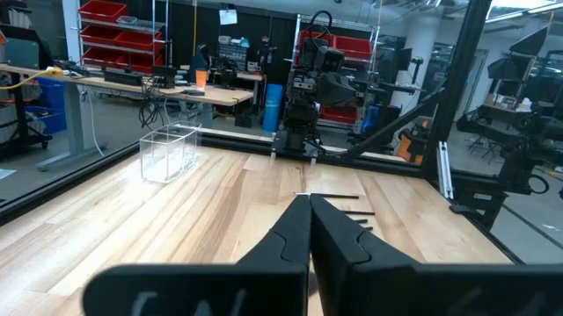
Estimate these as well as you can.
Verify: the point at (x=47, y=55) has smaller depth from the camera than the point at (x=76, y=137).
Yes
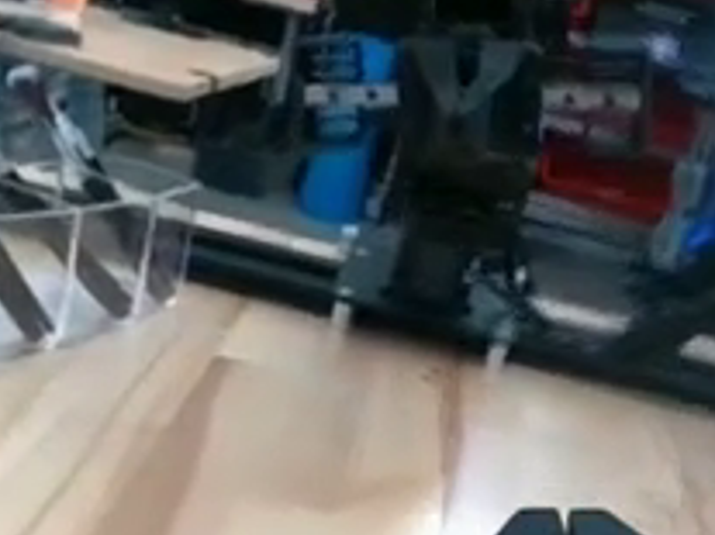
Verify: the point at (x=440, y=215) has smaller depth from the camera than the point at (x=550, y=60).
No
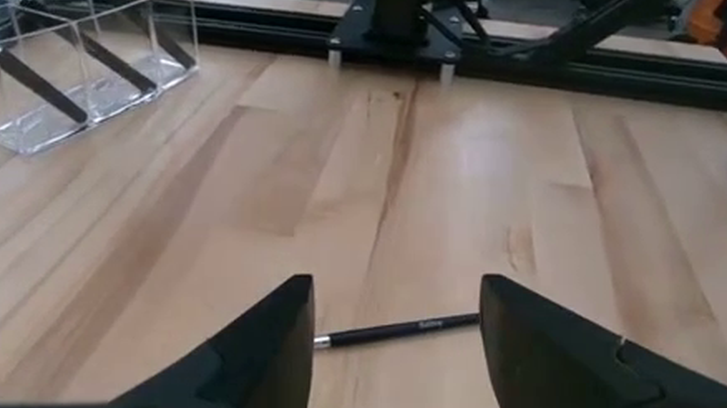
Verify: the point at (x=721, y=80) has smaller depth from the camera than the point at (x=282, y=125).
No
